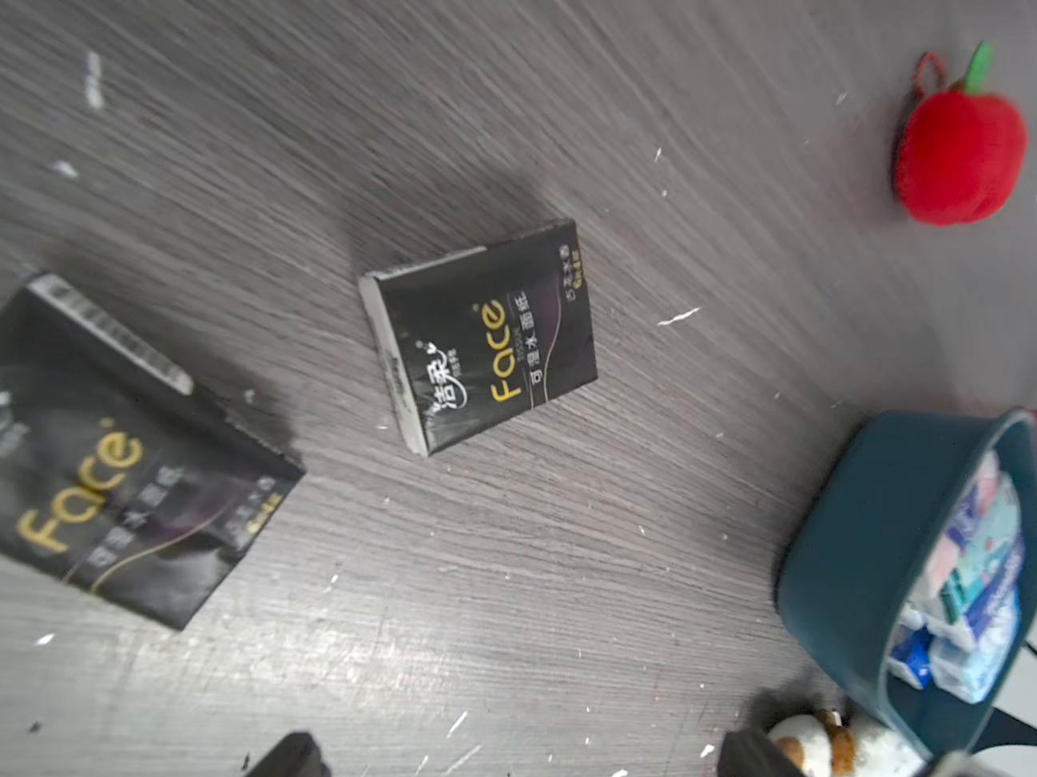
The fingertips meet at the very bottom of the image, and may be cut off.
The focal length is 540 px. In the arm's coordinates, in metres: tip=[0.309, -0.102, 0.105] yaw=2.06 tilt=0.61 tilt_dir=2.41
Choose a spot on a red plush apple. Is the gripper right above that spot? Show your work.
Red plush apple: pixel (964, 131)
Spot straight below the gripper: (354, 569)
Error right in the picture ≈ 0.281 m
Error up in the picture ≈ 0.144 m
Picture right, in the arm's axes = (cos(yaw), sin(yaw)) = (cos(2.06), sin(2.06)) = (-0.470, 0.883)
Picture up, in the arm's axes = (-sin(yaw), cos(yaw)) = (-0.883, -0.470)
Move = error right * picture right + error up * picture up = 0.281 * (-0.470, 0.883) + 0.144 * (-0.883, -0.470) = (-0.259, 0.180) m
Goal = tip + move = (0.309, -0.102) + (-0.259, 0.180) = (0.050, 0.078) m
Distance to move = sqrt((-0.259)^2 + 0.180^2) = 0.315 m
Lined up (within 0.02 m)? 0.315 >= 0.02, so no
